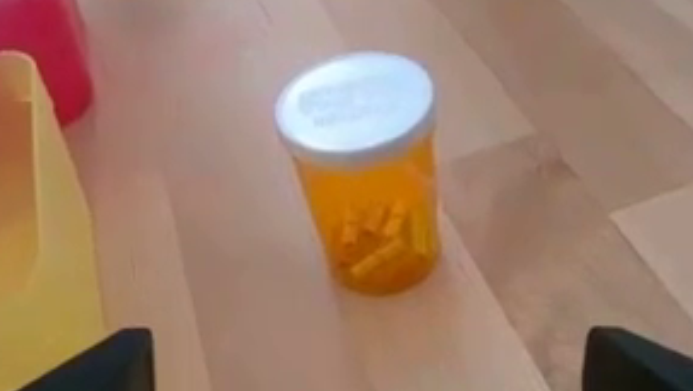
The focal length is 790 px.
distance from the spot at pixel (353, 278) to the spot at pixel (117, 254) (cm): 9
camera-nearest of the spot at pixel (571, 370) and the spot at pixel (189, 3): spot at pixel (571, 370)
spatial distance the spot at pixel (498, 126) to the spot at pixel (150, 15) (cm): 21
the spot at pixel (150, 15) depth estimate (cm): 41
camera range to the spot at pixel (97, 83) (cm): 37
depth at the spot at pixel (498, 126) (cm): 30
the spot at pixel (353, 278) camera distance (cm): 25
